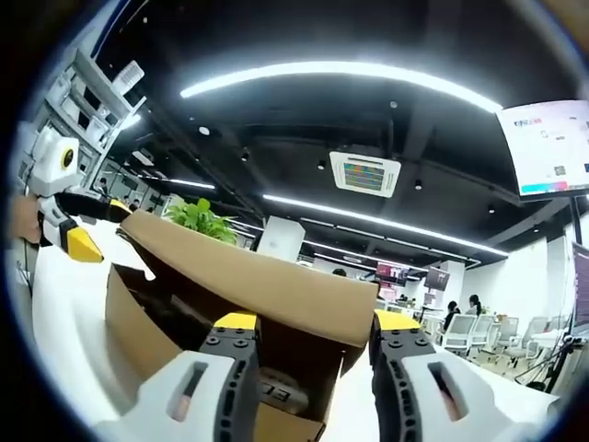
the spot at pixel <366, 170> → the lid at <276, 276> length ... 8.7 ft
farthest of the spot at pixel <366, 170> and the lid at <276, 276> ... the spot at pixel <366, 170>
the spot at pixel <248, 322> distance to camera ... 0.3 ft
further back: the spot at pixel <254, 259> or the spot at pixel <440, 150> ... the spot at pixel <440, 150>
